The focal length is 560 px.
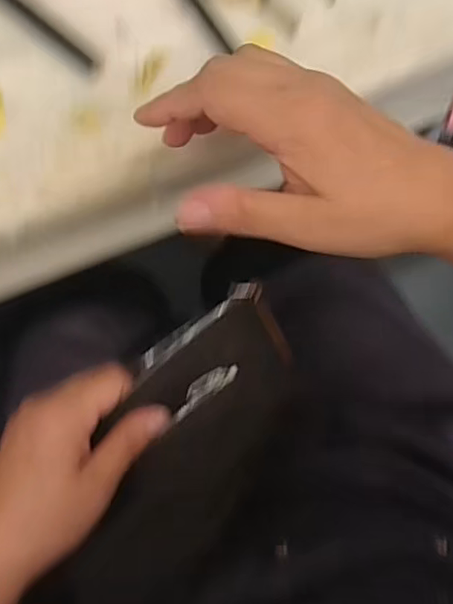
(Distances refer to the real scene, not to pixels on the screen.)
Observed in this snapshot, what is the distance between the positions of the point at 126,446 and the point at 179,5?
0.264m

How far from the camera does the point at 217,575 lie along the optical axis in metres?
0.331

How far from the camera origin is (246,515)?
342 millimetres

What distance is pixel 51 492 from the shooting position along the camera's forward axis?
0.281 metres

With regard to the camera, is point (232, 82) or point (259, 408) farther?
point (259, 408)

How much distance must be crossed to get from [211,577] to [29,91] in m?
0.300

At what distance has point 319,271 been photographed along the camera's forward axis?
1.650 ft

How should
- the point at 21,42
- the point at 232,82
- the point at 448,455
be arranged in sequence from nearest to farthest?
1. the point at 232,82
2. the point at 21,42
3. the point at 448,455

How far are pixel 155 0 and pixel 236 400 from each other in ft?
0.825

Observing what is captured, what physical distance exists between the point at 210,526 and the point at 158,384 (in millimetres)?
89

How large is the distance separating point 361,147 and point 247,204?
5.2 cm

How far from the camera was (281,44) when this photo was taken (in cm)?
33.4

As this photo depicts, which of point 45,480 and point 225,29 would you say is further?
point 225,29

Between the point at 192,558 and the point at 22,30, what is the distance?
327 millimetres

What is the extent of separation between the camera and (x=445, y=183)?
0.236 meters

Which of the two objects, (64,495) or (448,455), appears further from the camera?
(448,455)

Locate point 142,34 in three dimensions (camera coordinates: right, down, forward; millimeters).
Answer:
(-51, -163, 326)

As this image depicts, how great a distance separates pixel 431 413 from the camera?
16.29 inches

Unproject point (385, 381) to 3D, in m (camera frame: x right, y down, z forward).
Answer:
(0.116, 0.058, 0.431)

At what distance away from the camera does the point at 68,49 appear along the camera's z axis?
321 millimetres

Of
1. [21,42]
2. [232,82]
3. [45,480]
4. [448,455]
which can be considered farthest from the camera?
[448,455]

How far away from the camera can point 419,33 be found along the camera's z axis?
33.5cm

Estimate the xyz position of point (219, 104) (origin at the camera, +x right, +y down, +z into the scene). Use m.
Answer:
(-0.003, -0.084, 0.231)
